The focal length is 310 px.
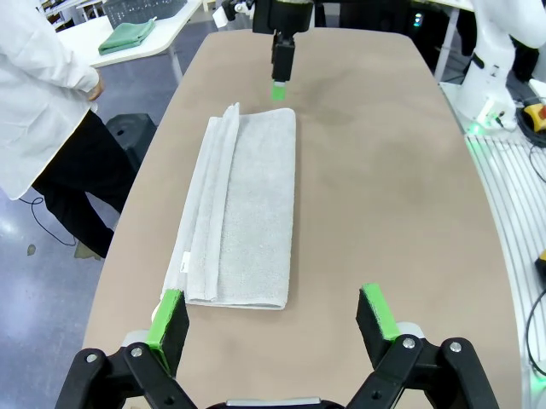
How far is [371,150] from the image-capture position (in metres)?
0.50

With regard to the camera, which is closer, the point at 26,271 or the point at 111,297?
the point at 111,297

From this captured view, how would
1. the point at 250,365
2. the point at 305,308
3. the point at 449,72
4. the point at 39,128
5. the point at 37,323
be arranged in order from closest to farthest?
the point at 250,365
the point at 305,308
the point at 39,128
the point at 37,323
the point at 449,72

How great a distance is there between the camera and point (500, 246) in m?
0.38

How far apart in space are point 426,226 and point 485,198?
13.8 centimetres

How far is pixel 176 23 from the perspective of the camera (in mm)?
923

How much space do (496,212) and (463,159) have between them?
0.681 ft

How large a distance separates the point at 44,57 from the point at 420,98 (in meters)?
0.83

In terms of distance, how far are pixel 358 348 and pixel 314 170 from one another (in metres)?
0.27

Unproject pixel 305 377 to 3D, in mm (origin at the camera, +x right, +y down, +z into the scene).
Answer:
(38, 189, 315)

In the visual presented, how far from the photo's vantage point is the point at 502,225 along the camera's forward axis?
1.810ft

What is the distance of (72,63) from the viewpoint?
22.33 inches

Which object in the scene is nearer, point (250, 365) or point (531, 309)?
point (250, 365)

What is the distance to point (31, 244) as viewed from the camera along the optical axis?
58.69 inches

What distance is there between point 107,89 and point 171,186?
2.48 meters

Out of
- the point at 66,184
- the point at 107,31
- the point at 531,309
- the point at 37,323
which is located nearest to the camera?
the point at 531,309

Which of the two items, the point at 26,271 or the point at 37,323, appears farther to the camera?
the point at 26,271

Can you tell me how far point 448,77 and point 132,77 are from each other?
2.67 metres

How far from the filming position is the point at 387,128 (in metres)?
0.53

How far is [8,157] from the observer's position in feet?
1.95

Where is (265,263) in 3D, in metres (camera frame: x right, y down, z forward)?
(-0.009, 0.070, 0.397)

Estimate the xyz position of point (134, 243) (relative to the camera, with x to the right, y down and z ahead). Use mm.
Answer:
(-205, 49, 427)

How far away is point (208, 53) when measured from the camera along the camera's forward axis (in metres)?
0.73
